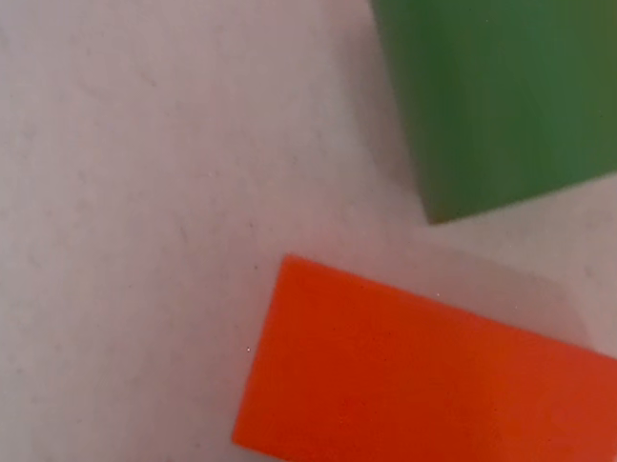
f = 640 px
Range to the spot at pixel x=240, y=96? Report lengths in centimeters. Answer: Somewhere near 9.7 centimeters.
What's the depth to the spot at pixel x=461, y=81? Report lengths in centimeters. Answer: Somewhere near 7.3 centimeters.
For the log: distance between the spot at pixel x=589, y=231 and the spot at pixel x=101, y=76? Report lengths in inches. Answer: Close to 3.0 inches.
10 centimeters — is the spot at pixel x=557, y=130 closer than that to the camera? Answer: yes
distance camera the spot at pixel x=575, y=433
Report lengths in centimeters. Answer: It's 8.4 centimeters away.
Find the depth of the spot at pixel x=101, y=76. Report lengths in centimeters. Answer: Looks like 9.7 centimeters.
